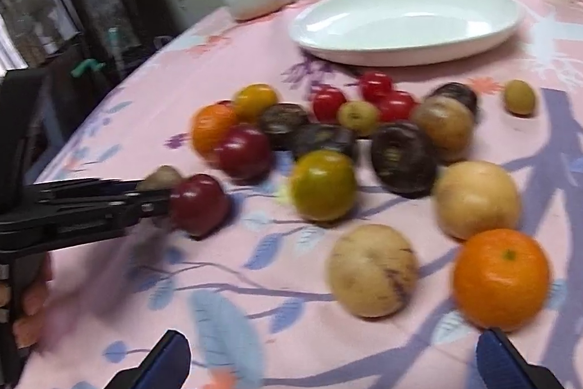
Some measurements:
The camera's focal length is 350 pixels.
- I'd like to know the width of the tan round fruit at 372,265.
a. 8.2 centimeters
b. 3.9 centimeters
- b
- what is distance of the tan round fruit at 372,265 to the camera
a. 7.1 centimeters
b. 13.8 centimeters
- b
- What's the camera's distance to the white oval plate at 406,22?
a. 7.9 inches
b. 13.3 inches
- b
